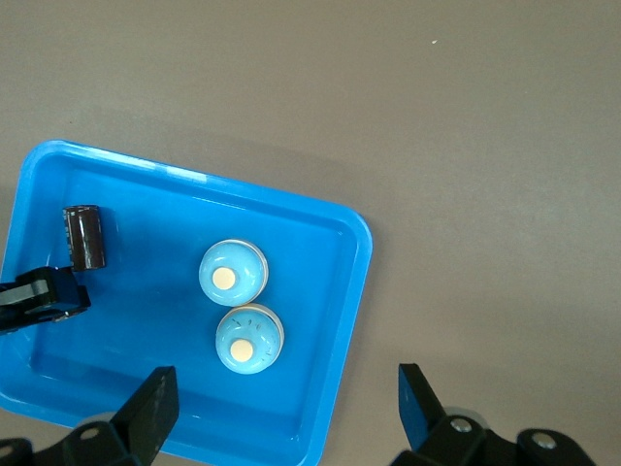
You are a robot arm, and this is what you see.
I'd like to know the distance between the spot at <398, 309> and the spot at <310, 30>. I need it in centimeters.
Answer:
28.0
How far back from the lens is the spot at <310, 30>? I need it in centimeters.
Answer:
35.6
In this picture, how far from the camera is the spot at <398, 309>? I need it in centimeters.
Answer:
36.2
